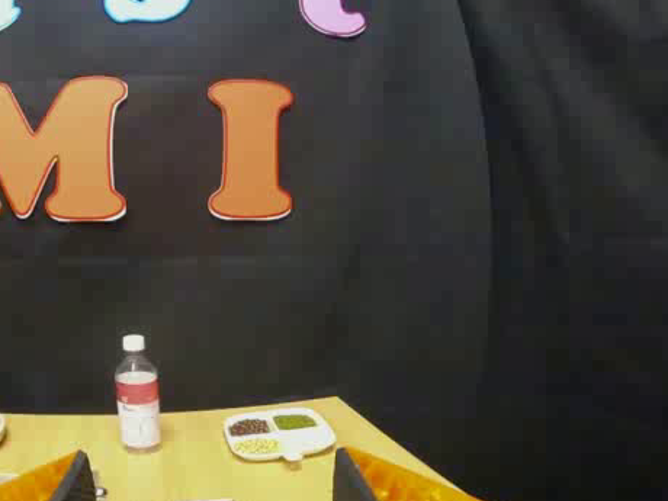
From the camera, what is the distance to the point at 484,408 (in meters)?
0.94

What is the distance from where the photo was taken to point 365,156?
924 mm

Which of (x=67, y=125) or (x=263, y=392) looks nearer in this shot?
(x=67, y=125)

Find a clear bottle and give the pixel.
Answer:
(137,397)

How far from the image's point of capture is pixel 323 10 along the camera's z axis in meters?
0.90

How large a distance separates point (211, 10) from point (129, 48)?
19.1 cm

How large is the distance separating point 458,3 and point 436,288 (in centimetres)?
75.3

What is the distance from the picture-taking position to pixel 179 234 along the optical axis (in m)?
0.80

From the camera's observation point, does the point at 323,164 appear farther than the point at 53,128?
Yes

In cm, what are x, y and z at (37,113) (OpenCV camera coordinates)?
(-52.0, -29.6, 70.5)

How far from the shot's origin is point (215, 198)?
2.698 ft

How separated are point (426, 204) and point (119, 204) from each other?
579mm

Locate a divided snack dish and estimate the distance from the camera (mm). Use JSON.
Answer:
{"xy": [280, 433], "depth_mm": 633}

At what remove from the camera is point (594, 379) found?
0.75m

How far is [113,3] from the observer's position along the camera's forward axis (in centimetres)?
75.1

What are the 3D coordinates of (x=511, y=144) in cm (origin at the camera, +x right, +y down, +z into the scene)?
(37.8, -24.5, 91.6)

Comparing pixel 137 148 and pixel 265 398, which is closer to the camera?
pixel 137 148

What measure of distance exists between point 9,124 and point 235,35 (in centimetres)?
47.9

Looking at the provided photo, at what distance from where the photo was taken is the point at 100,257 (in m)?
0.75
